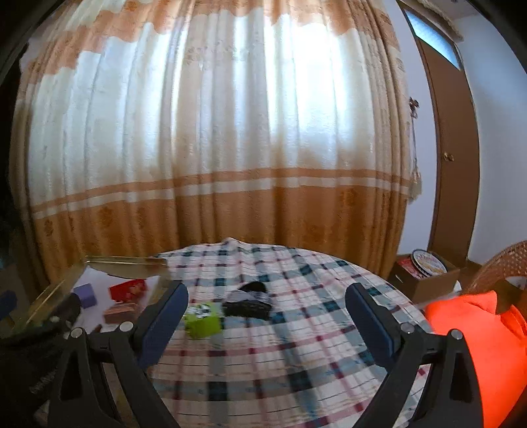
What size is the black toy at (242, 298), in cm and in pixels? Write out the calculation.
Real size ≈ 6.1 cm
Opposite edges: (226, 297), (271, 301)
Size in the image = √((271 - 226)² + (301 - 297)²) = 45 px
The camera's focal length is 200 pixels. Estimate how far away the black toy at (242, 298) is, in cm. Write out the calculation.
Distance = focal length × real size / size in the image = 200 × 6.1 / 45 = 27.1 cm
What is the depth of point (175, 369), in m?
0.164
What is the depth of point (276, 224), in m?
0.697
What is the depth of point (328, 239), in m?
0.790
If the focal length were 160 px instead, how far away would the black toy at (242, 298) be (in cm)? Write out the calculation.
Distance = focal length × real size / size in the image = 160 × 6.1 / 45 = 21.7 cm
